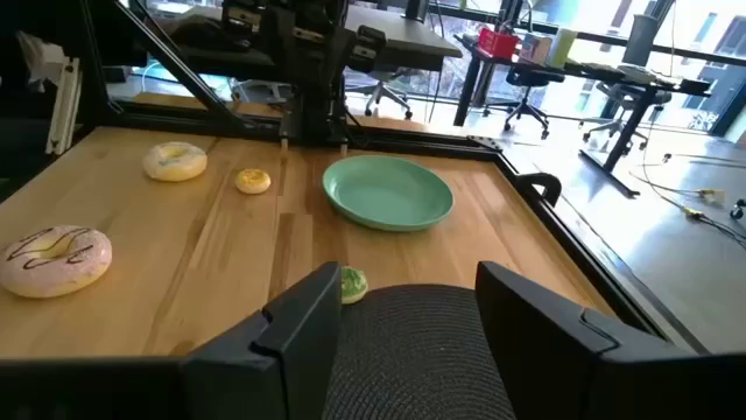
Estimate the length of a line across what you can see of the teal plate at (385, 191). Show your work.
Actual span ≈ 19.4 cm
Edges: (323, 182), (453, 204)
Span in the image = √((453 − 323)² + (204 − 182)²) = 132 px
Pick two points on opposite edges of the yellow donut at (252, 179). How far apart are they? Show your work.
Actual span ≈ 4.7 cm
Edges: (236, 181), (269, 181)
Span in the image = 269 − 236 = 33 px
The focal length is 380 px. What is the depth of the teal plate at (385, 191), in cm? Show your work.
Depth = focal length × actual span ÷ span in the image = 380 × 19.4 ÷ 132 = 55.8 cm
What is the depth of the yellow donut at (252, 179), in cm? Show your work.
Depth = focal length × actual span ÷ span in the image = 380 × 4.7 ÷ 33 = 54.1 cm
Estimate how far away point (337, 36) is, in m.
0.437
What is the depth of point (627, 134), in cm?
300.8
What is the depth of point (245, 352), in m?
0.059
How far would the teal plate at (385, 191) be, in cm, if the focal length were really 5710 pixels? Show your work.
Depth = focal length × actual span ÷ span in the image = 5710 × 19.4 ÷ 132 = 839.2 cm
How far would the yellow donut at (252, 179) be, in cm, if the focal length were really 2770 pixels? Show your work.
Depth = focal length × actual span ÷ span in the image = 2770 × 4.7 ÷ 33 = 394.5 cm
